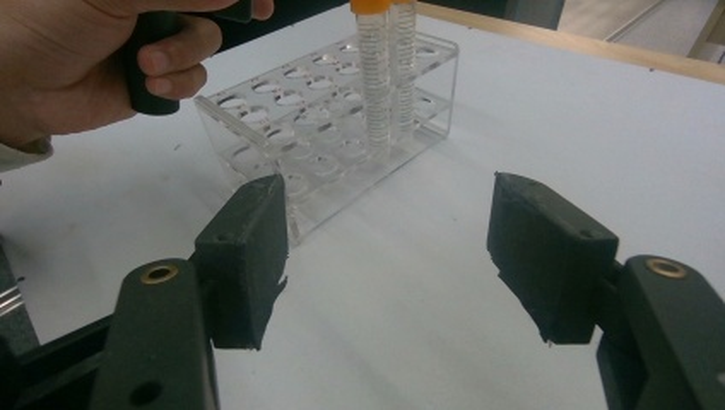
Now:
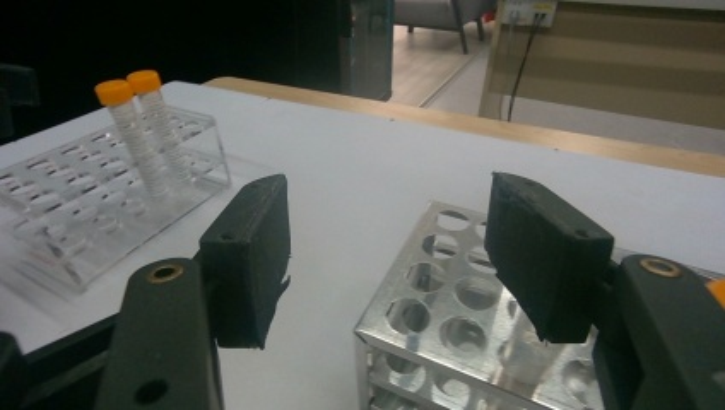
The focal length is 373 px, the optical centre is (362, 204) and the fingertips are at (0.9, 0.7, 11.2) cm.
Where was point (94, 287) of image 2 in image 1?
[308, 242]
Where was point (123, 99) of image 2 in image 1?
[379, 9]
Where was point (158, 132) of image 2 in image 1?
[397, 59]
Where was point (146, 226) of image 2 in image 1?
[362, 176]
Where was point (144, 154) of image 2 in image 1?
[377, 86]
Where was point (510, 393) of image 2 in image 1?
out of view
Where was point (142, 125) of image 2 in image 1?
[384, 48]
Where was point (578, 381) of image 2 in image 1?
out of view
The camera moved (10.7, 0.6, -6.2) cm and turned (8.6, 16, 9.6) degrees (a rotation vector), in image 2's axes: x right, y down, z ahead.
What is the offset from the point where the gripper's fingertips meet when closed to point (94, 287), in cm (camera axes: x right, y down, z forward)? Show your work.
Same point in image 1: (308, 242)
Lens distortion: small
Without the rotation = (308, 242) rotated by (-8.6, -16, -9.6) degrees = (204, 325)
Shift in x = 204 - 94 = 110 px
Pixels from centre = 204 - 362 = -158 px
Depth = (focal length * move right - pixels from centre * move ahead) / shift = (373 * 10.7 - (-158) * (-6.2)) / 110 = (3991.1 - 979.6) / 110 = 3011.5 / 110 = 27.4 cm
Right of the camera ≈ -19.9 cm
Down from the camera ≈ 6.2 cm
From the fingertips = (right, down, depth) - fingertips = (-19.9, 6.2, 27.4) - (0.9, 0.7, 11.2) = (-20.8, 5.5, 16.2) cm
Is that point where the fingertips would close? no
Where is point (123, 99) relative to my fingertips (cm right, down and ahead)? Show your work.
Same point in image 1: (379, 9)
Lens distortion: small
Without the rotation = (379, 9) rotated by (-8.6, -16, -9.6) degrees = (248, 78)
Shift in x = 248 - 123 = 125 px
Pixels from centre = 248 - 362 = -114 px
Depth = (focal length * move right - pixels from centre * move ahead) / shift = (373 * 10.7 - (-114) * (-6.2)) / 125 = (3991.1 - 706.8) / 125 = 3284.3 / 125 = 26.3 cm
Right of the camera ≈ -17.0 cm
Down from the camera ≈ -7.5 cm
From the fingertips = (right, down, depth) - fingertips = (-17.0, -7.5, 26.3) - (0.9, 0.7, 11.2) = (-17.9, -8.2, 15.1) cm
Is that point where the fingertips would close? no
